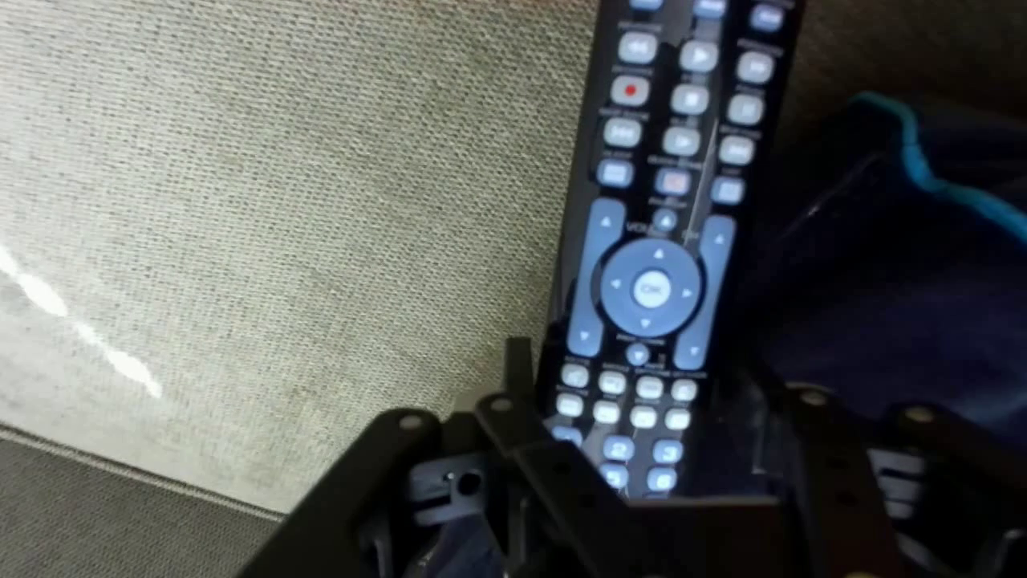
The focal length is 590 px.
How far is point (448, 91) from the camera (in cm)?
26.0
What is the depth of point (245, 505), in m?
0.406
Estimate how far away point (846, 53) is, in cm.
25.3
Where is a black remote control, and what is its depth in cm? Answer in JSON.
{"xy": [690, 65], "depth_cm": 13.3}
